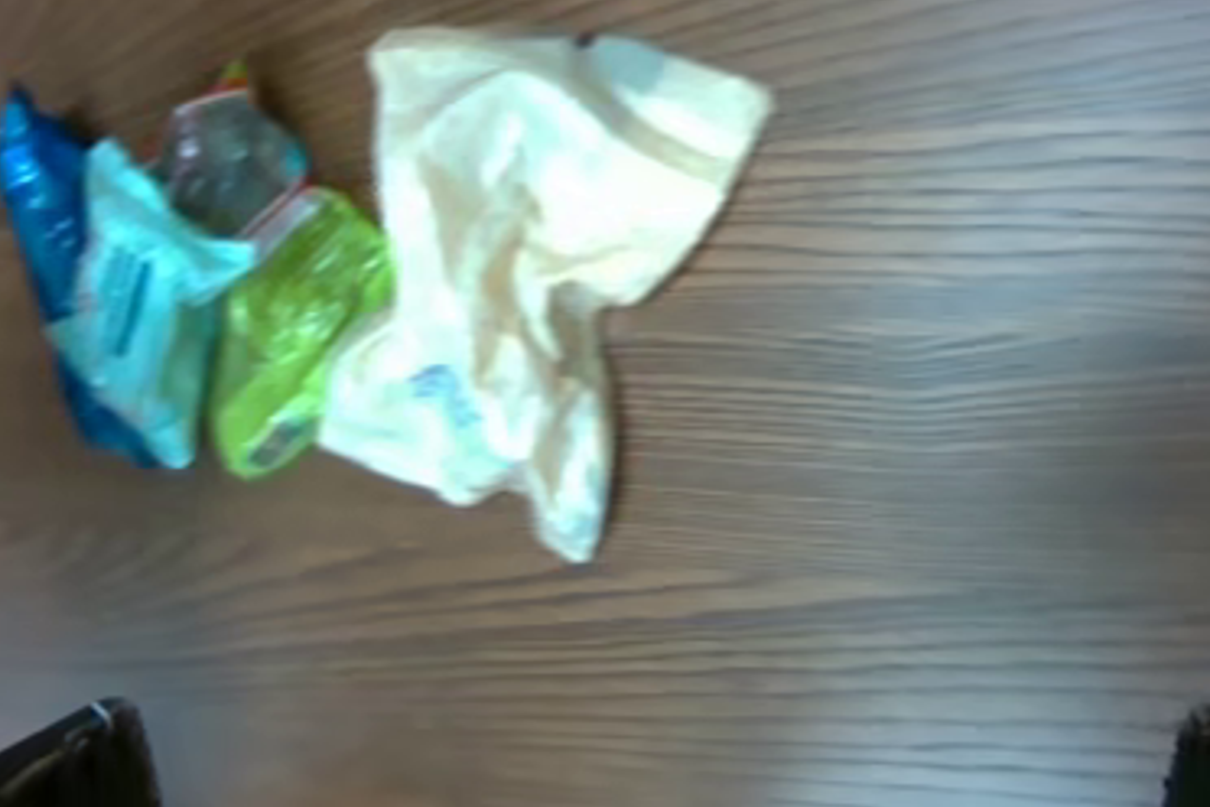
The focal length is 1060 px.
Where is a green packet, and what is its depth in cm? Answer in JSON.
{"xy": [320, 281], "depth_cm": 45.4}
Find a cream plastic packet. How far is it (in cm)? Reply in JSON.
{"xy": [557, 144], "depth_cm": 39.4}
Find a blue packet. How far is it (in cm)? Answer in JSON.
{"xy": [37, 154], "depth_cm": 49.8}
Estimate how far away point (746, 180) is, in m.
0.401
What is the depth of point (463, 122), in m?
0.391
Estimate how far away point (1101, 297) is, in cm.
35.5
